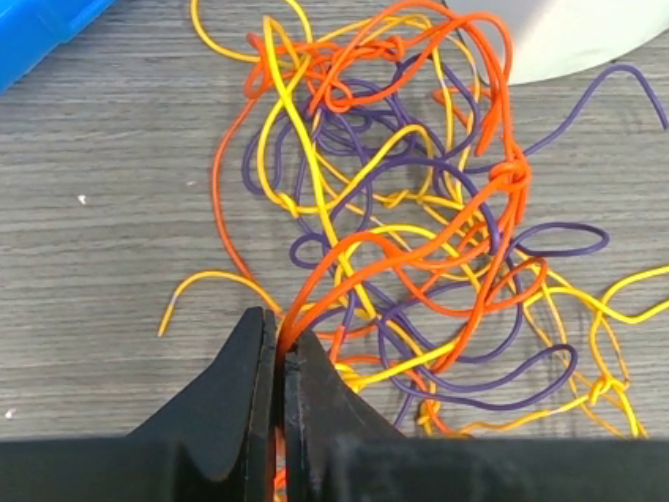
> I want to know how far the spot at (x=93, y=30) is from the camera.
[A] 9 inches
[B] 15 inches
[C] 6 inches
A
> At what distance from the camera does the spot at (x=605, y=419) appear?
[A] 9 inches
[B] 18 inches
A
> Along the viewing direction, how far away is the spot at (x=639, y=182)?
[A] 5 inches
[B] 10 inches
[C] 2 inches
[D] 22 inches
B
